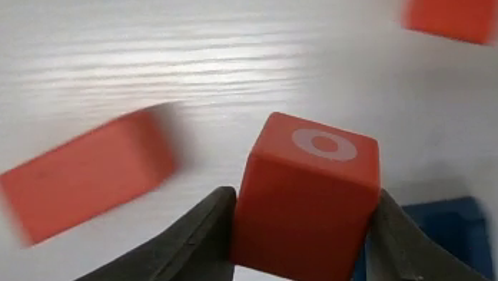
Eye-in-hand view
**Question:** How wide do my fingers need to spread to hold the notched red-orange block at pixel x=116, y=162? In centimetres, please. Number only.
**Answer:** 2.8

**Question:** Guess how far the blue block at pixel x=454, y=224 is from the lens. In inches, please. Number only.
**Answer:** 8.2

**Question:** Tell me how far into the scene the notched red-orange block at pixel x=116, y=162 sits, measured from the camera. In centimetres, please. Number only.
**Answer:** 20.4

